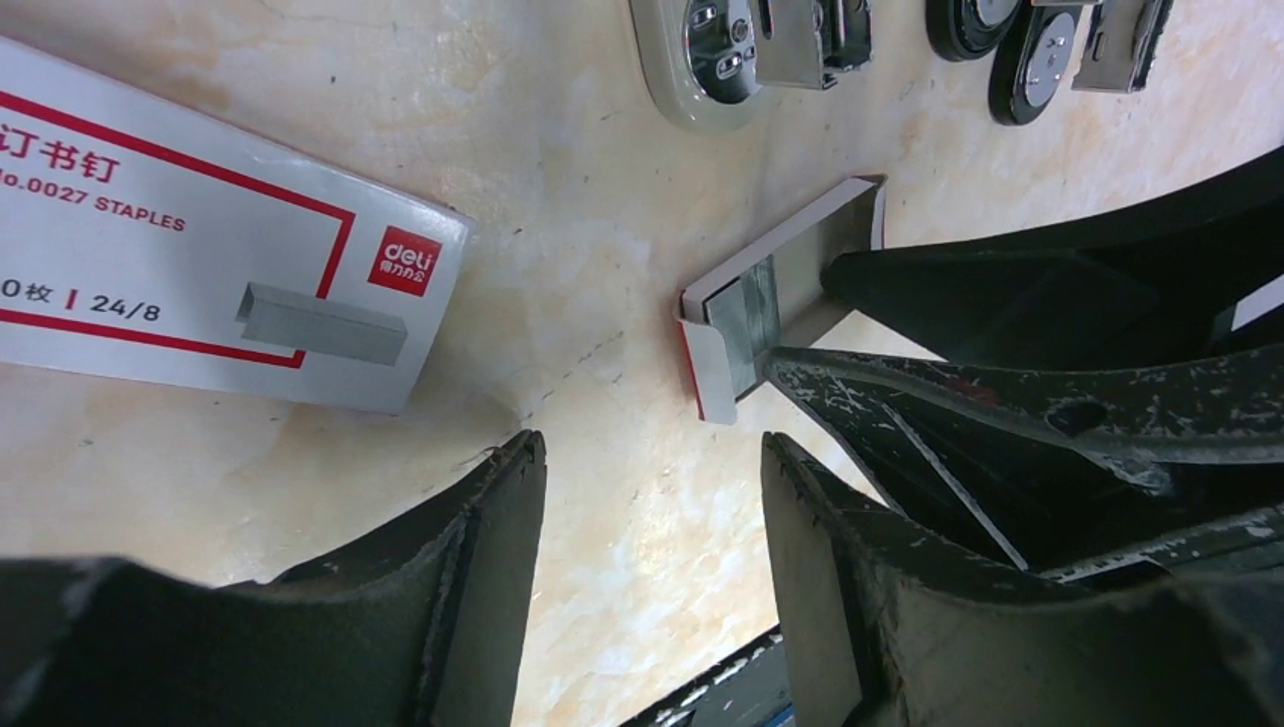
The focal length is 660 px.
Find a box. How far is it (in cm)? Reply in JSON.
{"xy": [182, 250], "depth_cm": 8.7}
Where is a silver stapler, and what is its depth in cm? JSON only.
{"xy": [712, 53], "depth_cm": 13.1}
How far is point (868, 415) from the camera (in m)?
0.163
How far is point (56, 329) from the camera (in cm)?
8.3
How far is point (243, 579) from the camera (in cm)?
12.5
